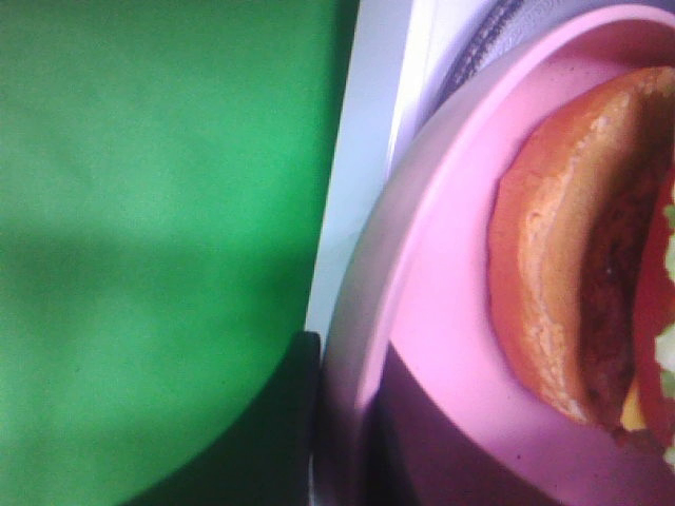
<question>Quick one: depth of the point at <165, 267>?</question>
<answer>Roughly 16.5 cm from the viewpoint.</answer>
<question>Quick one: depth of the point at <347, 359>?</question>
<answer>Roughly 9.1 cm from the viewpoint.</answer>
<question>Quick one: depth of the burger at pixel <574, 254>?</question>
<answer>Roughly 12.9 cm from the viewpoint.</answer>
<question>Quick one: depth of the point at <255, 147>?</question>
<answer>Roughly 17.8 cm from the viewpoint.</answer>
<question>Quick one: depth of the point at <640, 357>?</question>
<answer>Roughly 11.9 cm from the viewpoint.</answer>
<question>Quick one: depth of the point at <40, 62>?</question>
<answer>Roughly 14.2 cm from the viewpoint.</answer>
